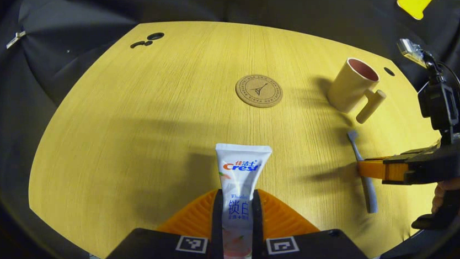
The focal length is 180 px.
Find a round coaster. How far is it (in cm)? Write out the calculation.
Location: (258, 90)
Edge pixels: (236, 91), (282, 91)
Size in the image = 282 - 236 = 46 px
Real size ≈ 9.0 cm
Distance = focal length · real size / size in the image = 180 · 9.0 / 46 = 35.2 cm
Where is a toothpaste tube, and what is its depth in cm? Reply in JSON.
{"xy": [241, 158], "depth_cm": 13.6}
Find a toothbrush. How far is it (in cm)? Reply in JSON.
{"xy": [369, 190], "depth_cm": 21.4}
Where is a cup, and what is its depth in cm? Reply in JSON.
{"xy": [357, 79], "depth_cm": 26.0}
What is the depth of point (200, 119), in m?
0.271
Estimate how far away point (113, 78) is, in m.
0.308
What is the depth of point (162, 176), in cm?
20.3
